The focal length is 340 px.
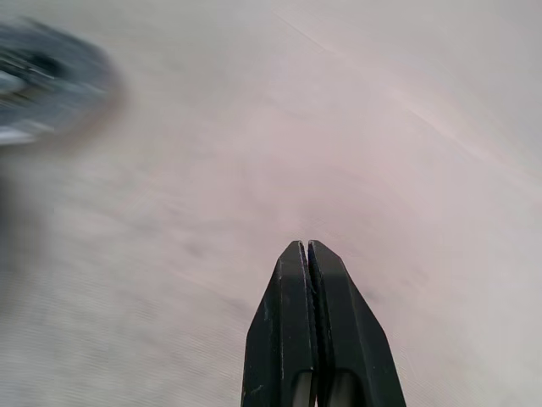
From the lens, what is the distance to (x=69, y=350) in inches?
4.71

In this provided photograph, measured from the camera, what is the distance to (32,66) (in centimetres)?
15.7

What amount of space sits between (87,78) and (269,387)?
0.17m

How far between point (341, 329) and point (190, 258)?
0.293ft

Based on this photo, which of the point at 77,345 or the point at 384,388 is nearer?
the point at 384,388

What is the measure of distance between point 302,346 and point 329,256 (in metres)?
0.03

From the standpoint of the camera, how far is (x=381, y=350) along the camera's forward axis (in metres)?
0.07

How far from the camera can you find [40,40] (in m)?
0.17

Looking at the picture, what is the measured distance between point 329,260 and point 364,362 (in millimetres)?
28

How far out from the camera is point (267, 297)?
76 millimetres

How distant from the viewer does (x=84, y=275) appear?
13.1 cm

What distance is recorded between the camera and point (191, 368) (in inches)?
4.77

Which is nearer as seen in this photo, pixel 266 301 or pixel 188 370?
pixel 266 301

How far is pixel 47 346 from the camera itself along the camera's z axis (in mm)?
119

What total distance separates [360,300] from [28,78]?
0.17 m

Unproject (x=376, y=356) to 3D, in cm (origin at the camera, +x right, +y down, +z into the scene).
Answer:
(2.1, 2.9, 6.3)

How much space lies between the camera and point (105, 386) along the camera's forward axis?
4.57 inches

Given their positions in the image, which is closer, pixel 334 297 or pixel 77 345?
pixel 334 297

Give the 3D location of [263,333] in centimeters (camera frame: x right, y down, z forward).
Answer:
(-0.1, 2.7, 6.8)

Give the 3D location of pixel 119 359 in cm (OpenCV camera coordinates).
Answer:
(-5.3, 5.7, 12.0)

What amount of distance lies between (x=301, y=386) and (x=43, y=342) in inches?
4.24
